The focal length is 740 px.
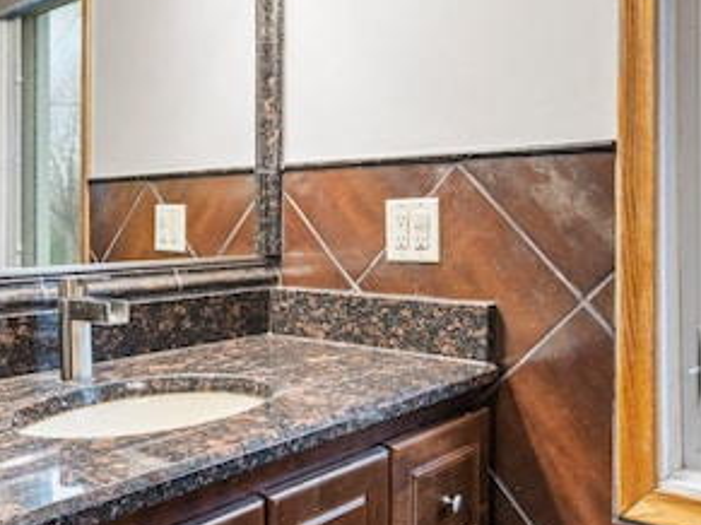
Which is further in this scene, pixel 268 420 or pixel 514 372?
pixel 514 372

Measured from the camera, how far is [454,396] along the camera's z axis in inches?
50.7

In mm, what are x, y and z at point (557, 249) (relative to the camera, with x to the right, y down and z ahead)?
(366, -25, 1316)

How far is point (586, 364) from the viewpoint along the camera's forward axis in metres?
1.30

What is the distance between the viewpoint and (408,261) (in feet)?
4.89

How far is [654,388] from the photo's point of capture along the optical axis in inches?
48.8

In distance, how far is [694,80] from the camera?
123cm

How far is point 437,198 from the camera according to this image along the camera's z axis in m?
1.45

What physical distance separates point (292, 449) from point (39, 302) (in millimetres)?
586

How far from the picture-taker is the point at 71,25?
138 centimetres

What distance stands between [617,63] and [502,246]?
0.38m

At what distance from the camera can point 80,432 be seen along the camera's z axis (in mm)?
1174

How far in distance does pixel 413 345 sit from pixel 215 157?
0.61m

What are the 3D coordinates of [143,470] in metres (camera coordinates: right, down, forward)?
(-0.22, 0.22, 0.81)

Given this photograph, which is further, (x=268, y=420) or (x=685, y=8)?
(x=685, y=8)

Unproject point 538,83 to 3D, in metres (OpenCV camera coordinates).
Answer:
(0.34, -0.33, 1.33)

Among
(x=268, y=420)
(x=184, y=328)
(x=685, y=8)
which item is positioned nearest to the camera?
(x=268, y=420)

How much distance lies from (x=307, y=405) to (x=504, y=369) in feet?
1.52

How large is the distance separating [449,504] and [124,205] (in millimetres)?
842

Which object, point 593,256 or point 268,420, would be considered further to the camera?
point 593,256

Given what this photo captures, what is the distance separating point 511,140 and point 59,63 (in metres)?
0.86

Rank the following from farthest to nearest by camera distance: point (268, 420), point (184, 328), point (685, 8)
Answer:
point (184, 328) > point (685, 8) > point (268, 420)

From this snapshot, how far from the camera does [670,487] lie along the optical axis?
1.24 meters
